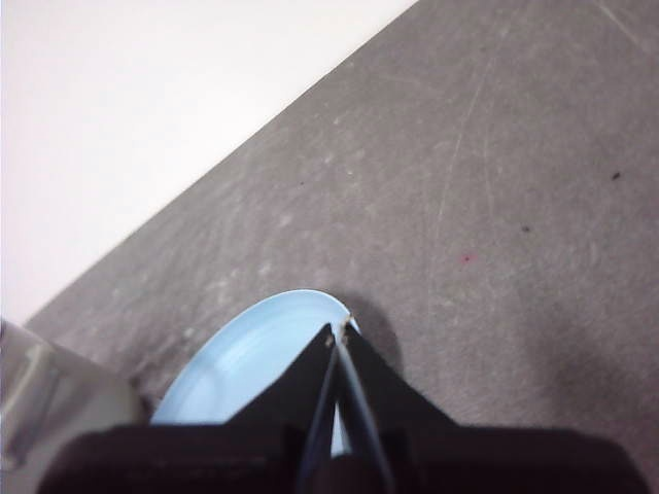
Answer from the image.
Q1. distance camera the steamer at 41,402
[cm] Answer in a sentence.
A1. The camera is separated from the steamer at 41,402 by 26.9 cm.

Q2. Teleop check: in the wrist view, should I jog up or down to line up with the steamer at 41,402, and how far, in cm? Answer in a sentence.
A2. Viewed through the wrist-mounted camera, the steamer at 41,402 is displaced vertically from the gripper's boresight by 10.9 cm down.

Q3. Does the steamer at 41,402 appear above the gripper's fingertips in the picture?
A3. No.

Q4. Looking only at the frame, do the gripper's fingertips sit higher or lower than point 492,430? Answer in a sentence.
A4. In the frame, the gripper's fingertips appear higher than point 492,430.

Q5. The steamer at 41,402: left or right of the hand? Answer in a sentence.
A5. Horizontally, the steamer at 41,402 is offset from the gripper to the left.

